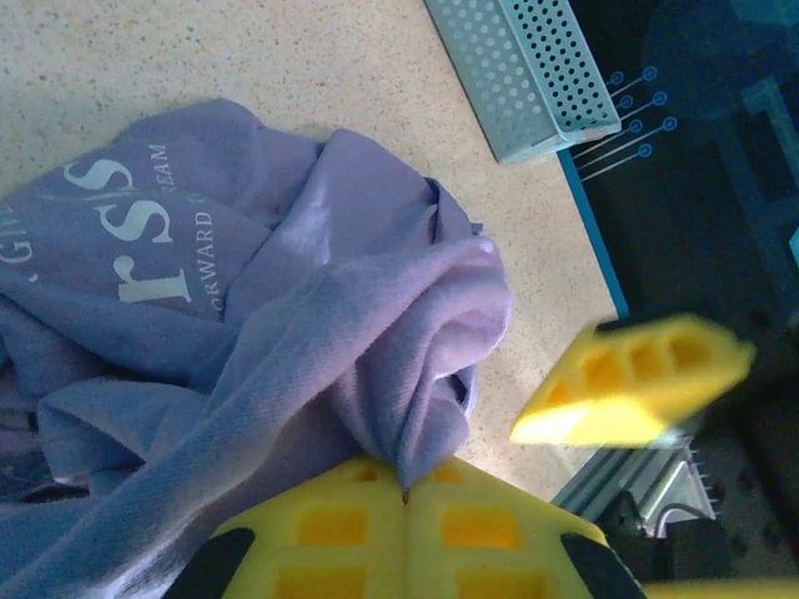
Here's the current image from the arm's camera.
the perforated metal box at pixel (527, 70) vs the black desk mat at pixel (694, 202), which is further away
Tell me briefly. Probably the black desk mat.
